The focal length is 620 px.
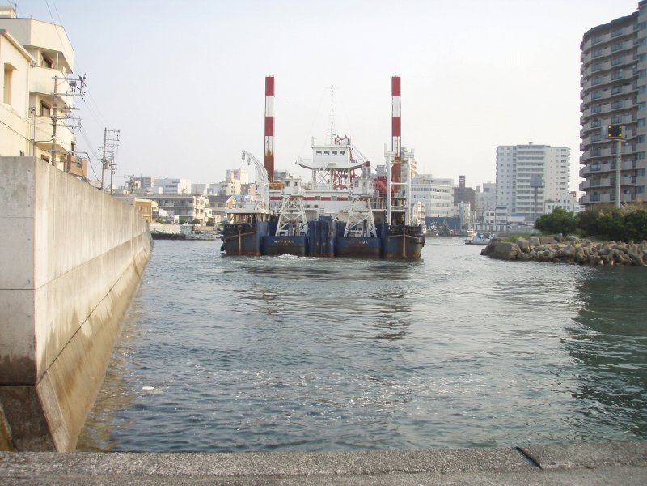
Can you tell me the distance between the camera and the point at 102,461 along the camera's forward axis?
3639mm

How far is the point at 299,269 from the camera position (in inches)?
1257

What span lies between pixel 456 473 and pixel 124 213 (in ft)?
56.9

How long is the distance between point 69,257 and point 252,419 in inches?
104

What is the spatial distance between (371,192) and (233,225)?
35.9ft

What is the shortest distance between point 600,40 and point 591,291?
46503mm

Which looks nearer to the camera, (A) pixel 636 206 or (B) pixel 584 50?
(A) pixel 636 206

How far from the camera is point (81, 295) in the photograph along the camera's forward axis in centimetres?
765

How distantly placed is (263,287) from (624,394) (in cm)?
1525

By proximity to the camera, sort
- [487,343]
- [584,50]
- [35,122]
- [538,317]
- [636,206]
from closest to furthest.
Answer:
[487,343] < [538,317] < [35,122] < [636,206] < [584,50]

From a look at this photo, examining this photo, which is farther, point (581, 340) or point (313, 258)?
point (313, 258)

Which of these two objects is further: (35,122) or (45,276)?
(35,122)

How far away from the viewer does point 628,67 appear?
190 ft

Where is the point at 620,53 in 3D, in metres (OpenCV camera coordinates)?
(27.89, -17.72, 58.56)

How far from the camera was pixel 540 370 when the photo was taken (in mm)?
9445

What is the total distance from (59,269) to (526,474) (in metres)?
4.60

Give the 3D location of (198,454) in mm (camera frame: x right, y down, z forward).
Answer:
(-768, 1300, 3836)

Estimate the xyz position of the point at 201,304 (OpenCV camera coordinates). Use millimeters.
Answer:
(-3316, 1685, 17000)

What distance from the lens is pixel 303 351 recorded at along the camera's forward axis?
10.6 meters

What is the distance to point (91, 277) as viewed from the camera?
29.5 ft

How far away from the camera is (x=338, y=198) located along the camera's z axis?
48969 mm

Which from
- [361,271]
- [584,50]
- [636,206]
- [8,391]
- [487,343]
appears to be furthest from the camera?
[584,50]

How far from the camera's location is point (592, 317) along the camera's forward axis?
1579 centimetres
